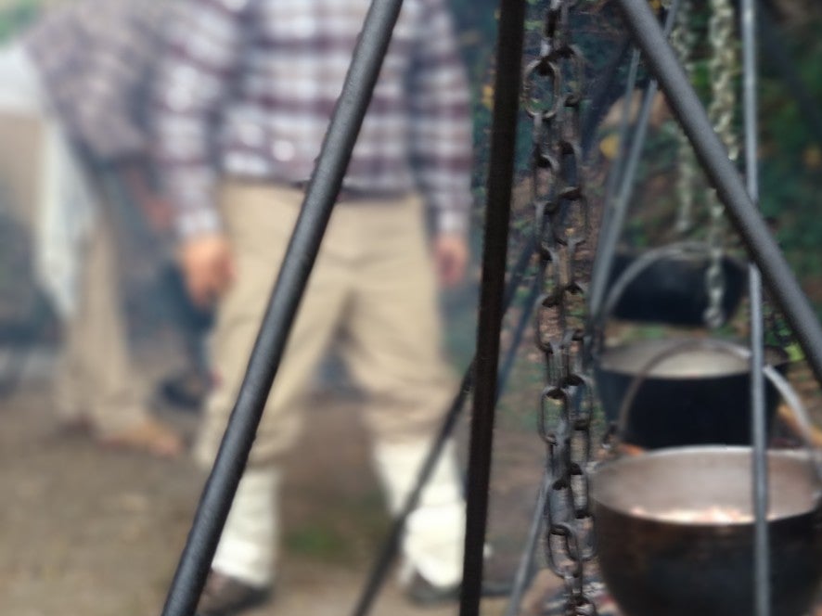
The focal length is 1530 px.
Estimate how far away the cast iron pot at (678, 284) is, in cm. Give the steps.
Edges: (609, 287), (746, 287)
Physical span ~ 37.4 cm
Apparent span = 746 - 609 = 137 px
Distance from the camera = focal length * physical span / apparent span = 1530 * 37.4 / 137 = 417.7 cm
